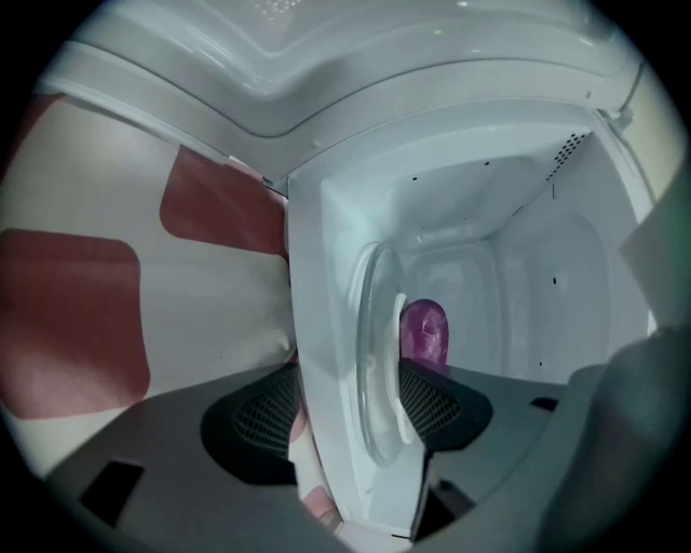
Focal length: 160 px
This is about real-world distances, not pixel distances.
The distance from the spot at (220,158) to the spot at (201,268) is 2.4 in.
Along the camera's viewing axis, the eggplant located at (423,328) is 4.7 in out.
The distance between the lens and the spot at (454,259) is 10.5 in.
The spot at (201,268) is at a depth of 2.6 in.
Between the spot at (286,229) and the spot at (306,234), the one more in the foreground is the spot at (306,234).
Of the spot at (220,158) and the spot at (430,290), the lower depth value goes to the spot at (220,158).
